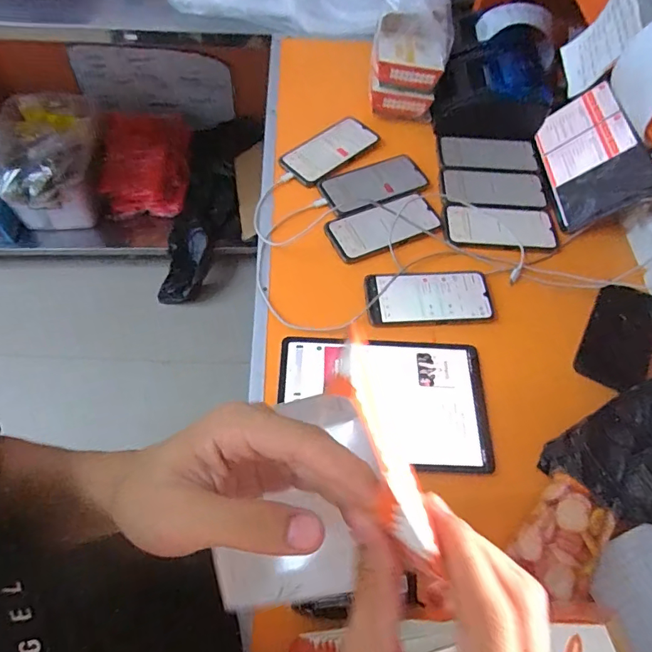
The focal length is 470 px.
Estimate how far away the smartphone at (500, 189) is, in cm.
75.2
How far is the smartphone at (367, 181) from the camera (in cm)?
73.9
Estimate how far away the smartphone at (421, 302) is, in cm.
63.7
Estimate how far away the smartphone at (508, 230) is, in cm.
71.1
